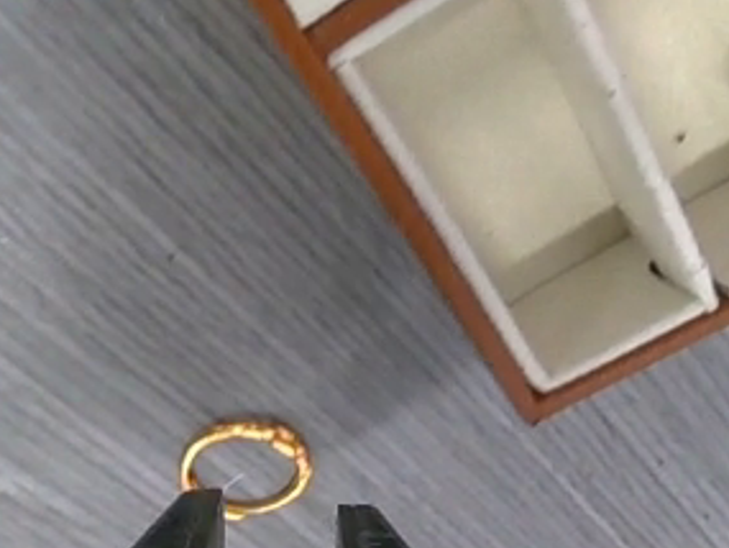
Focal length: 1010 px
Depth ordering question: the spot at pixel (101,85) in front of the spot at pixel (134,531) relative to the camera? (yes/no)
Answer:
Yes.
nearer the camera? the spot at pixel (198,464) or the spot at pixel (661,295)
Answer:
The nearer one is the spot at pixel (661,295).
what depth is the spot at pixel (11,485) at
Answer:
I'd say 15.7 cm.
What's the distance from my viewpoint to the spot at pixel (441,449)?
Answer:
The camera is 16.6 cm from the spot at pixel (441,449).
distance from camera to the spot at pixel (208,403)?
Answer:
Close to 15.4 cm.
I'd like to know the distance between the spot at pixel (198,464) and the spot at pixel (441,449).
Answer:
That's roughly 4.0 cm.
